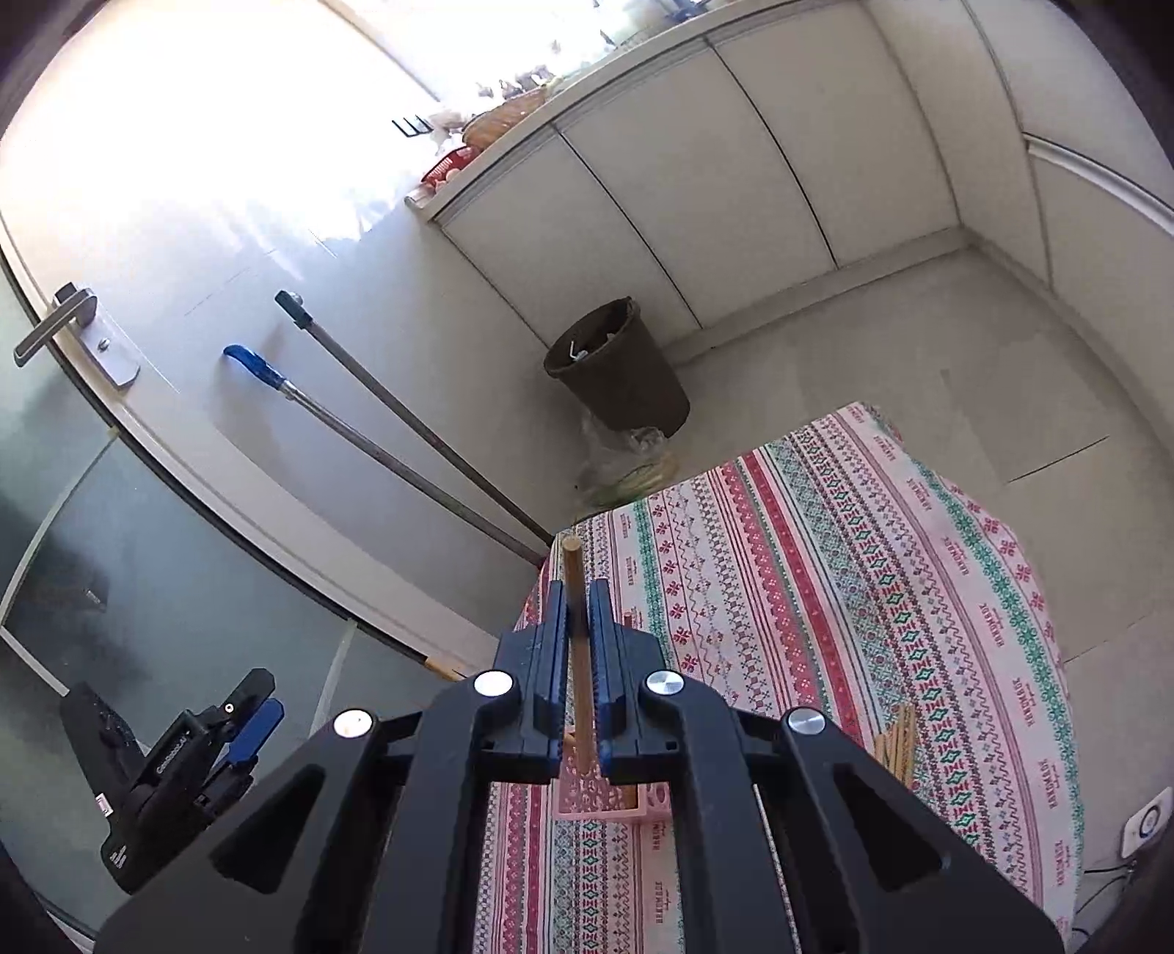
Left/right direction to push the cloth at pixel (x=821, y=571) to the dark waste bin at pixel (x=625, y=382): left.
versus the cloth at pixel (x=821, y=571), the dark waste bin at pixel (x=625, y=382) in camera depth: farther
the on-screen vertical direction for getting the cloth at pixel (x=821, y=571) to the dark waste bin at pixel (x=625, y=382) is up
